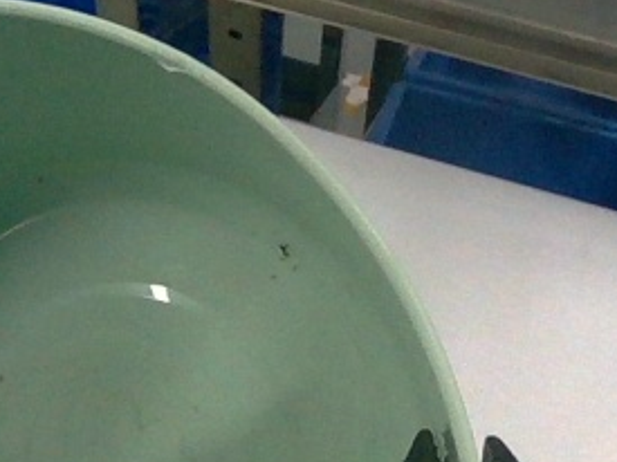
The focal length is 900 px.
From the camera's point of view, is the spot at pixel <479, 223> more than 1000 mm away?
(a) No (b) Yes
(a) No
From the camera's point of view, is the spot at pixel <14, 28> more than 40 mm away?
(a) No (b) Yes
(b) Yes
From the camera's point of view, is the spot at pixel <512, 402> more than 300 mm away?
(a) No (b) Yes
(b) Yes
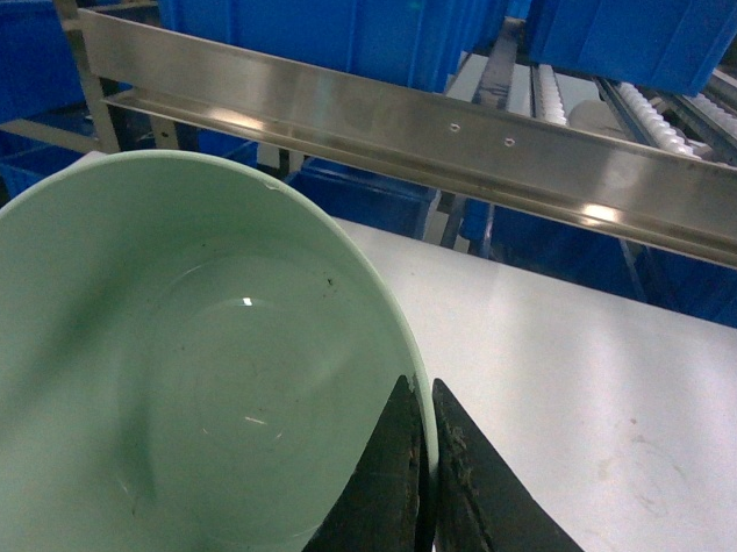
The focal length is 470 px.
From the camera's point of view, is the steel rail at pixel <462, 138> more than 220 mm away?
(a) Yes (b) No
(a) Yes
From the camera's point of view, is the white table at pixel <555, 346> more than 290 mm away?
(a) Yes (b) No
(a) Yes
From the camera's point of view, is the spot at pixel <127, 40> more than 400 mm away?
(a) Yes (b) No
(a) Yes
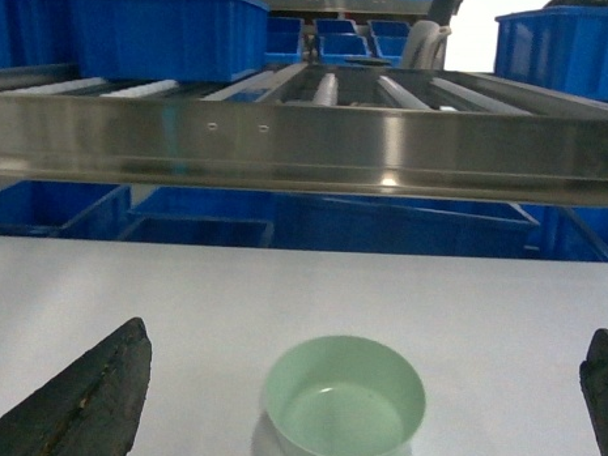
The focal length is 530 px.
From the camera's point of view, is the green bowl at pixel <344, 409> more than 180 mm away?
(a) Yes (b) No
(a) Yes
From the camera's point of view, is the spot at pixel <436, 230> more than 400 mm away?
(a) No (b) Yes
(b) Yes
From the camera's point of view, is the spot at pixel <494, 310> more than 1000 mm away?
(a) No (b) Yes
(a) No
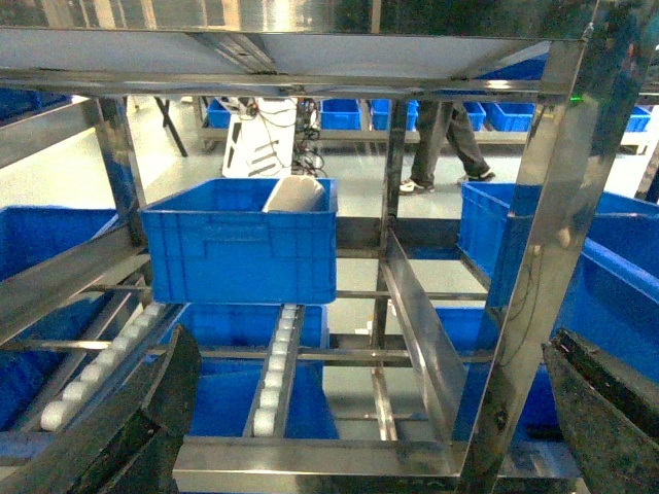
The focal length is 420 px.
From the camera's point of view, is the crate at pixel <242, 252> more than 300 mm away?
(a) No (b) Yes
(b) Yes
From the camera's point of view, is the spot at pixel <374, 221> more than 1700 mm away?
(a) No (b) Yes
(a) No
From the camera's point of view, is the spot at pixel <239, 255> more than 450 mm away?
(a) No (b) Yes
(b) Yes
